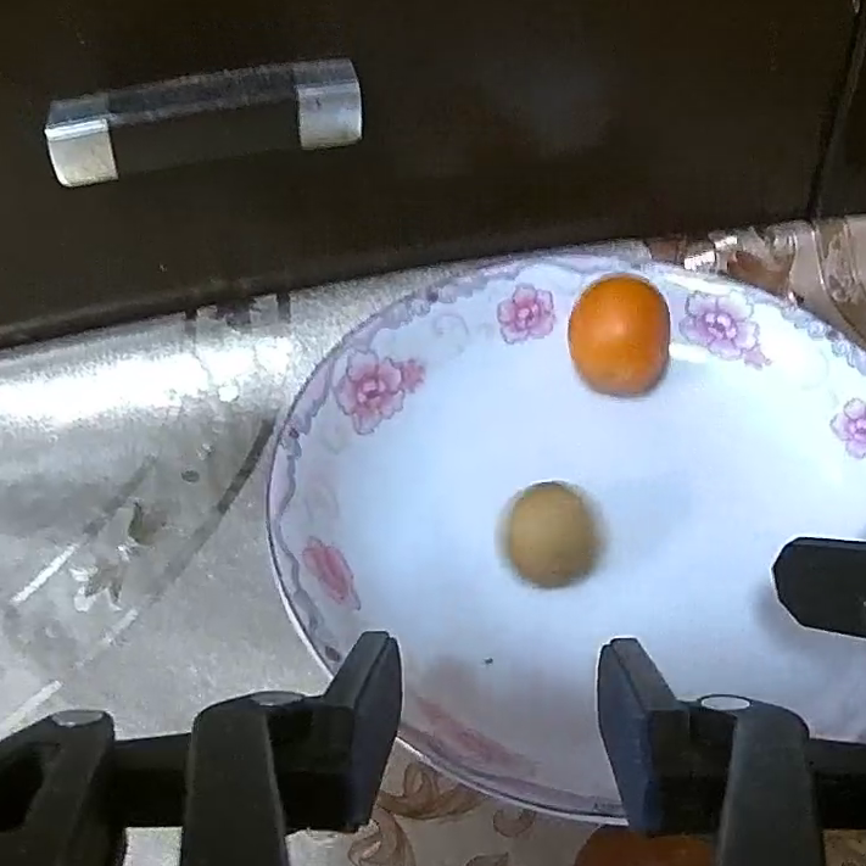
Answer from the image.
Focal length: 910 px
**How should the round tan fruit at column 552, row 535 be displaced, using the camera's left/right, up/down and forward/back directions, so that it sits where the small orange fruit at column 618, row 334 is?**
21 mm to the right, 55 mm up, 34 mm forward

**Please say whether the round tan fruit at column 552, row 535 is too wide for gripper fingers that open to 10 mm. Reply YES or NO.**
YES

